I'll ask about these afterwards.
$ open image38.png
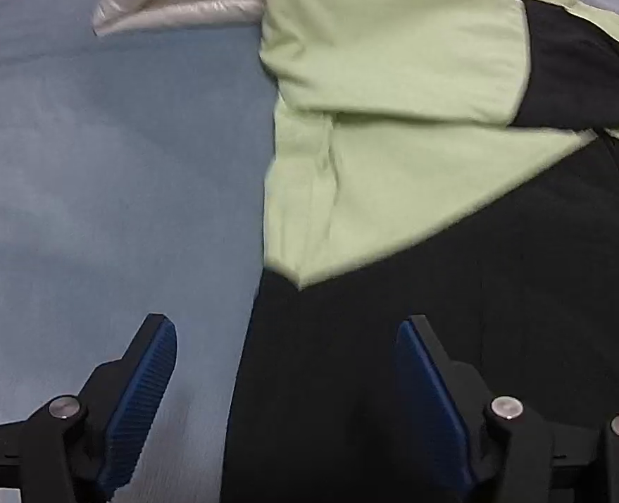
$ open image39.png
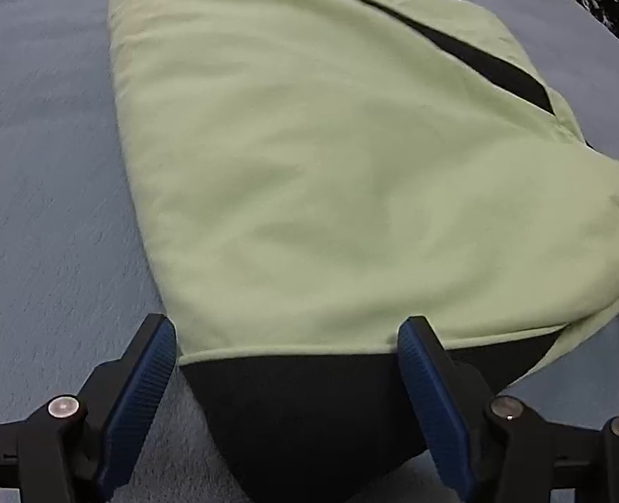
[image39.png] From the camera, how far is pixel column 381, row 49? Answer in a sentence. Along the camera's viewing axis, pixel column 381, row 49 is 23.6 centimetres out.
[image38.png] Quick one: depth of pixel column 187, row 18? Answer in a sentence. From where the picture was taken, pixel column 187, row 18 is about 40.1 centimetres away.
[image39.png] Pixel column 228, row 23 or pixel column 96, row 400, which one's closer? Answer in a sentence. Between pixel column 96, row 400 and pixel column 228, row 23, the one closer to the camera is pixel column 96, row 400.
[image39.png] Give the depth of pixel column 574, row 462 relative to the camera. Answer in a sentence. The z-distance from the camera to pixel column 574, row 462 is 6.7 centimetres.
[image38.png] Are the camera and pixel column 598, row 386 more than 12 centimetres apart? yep
